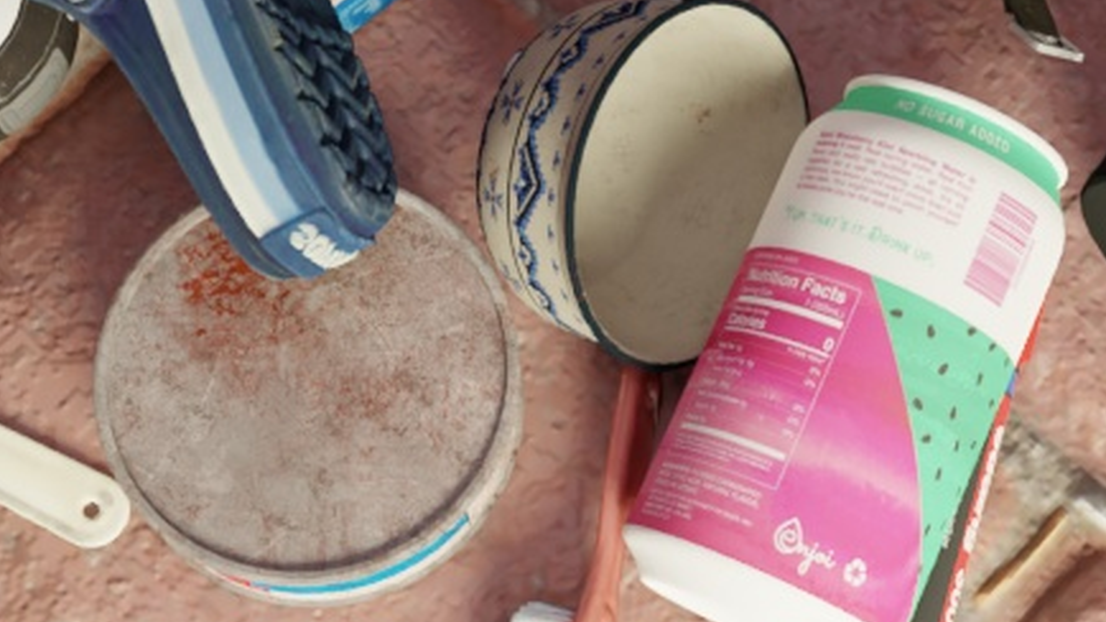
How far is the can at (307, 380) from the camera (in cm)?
73.1
